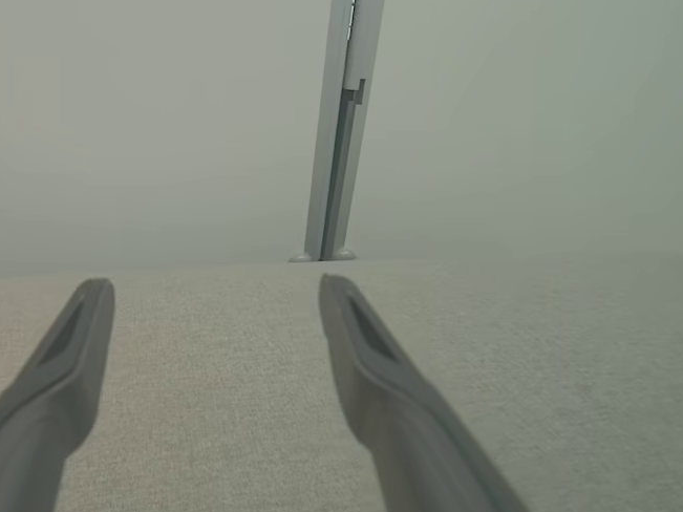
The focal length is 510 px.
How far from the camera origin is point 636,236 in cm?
102.5

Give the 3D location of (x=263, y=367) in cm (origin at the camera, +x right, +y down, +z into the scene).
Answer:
(-4.8, 7.0, 32.1)

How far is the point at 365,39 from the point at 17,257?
557mm

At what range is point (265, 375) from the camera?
1.028 feet

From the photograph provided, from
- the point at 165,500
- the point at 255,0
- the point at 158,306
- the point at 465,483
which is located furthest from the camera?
the point at 255,0

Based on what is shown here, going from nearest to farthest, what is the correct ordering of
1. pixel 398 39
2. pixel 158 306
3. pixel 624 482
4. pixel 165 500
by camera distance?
1. pixel 165 500
2. pixel 624 482
3. pixel 158 306
4. pixel 398 39

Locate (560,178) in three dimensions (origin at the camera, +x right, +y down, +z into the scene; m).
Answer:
(0.344, -0.123, 0.917)

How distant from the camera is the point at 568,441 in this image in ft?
1.007

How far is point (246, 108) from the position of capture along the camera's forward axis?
0.676 metres

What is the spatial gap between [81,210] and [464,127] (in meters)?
0.565

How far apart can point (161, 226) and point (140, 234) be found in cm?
3.2

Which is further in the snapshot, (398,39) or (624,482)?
(398,39)

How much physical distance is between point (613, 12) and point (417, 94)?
304mm

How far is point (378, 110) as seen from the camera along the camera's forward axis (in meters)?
0.761

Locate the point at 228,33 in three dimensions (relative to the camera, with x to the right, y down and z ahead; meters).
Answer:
(-0.139, -0.278, 0.627)

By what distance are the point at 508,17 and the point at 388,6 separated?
175 millimetres

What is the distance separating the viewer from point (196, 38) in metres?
0.615

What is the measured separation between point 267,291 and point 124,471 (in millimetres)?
213

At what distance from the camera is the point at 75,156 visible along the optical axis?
1.998 feet

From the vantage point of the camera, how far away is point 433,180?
84.2 cm

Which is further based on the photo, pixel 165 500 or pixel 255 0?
pixel 255 0

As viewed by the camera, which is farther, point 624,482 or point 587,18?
point 587,18

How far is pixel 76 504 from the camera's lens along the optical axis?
0.693ft
